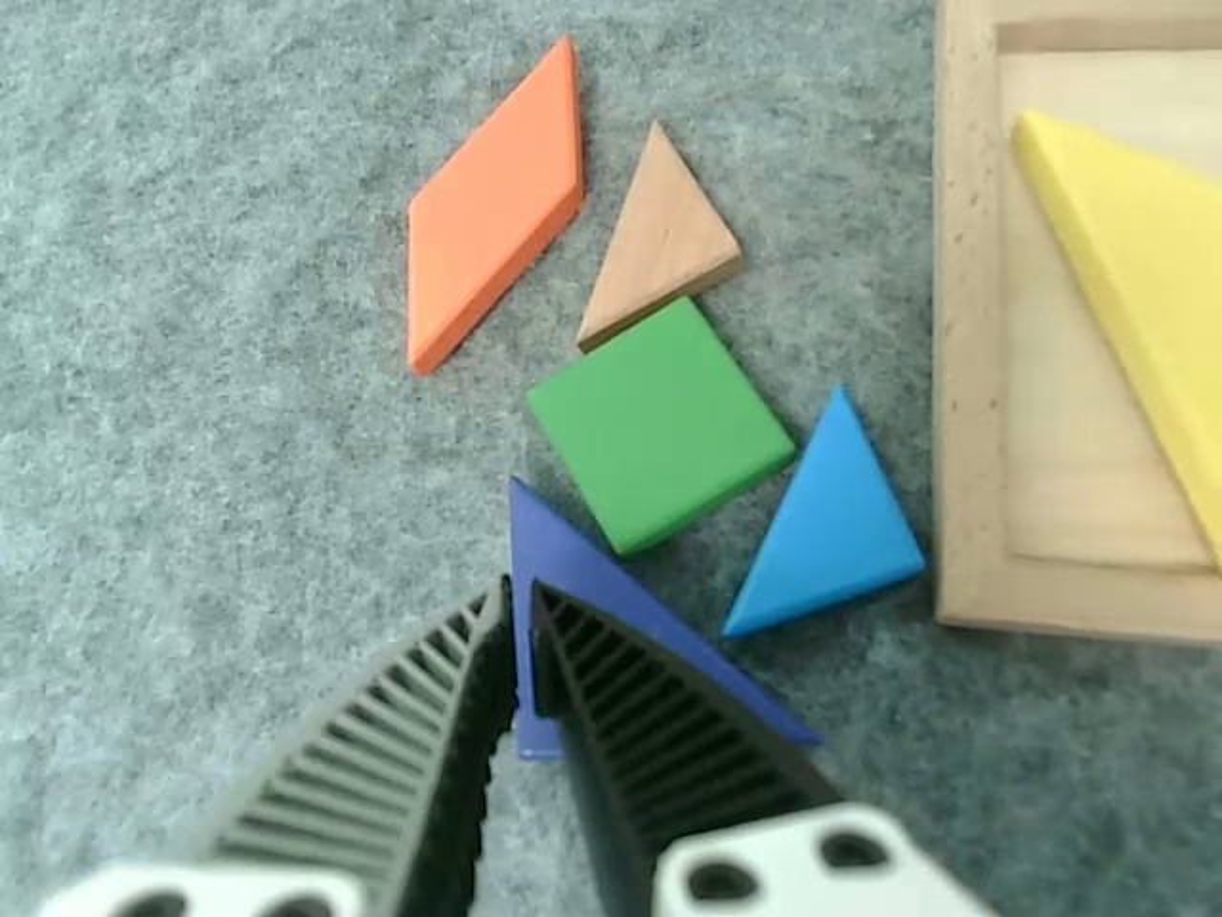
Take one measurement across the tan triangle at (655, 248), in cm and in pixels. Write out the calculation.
Physical size ≈ 2.4 cm
Edges: (614, 233), (732, 276)
Apparent size = sqrt((732 - 614)^2 + (276 - 233)^2) = 126 px
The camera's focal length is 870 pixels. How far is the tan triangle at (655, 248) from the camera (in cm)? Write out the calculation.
Distance from the camera = focal length * physical size / apparent size = 870 * 2.4 / 126 = 16.6 cm
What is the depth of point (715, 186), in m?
0.171
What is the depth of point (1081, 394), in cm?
14.6
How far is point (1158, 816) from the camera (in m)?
0.135
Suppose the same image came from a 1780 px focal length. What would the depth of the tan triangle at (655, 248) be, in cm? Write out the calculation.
Distance from the camera = focal length * physical size / apparent size = 1780 * 2.4 / 126 = 33.9 cm
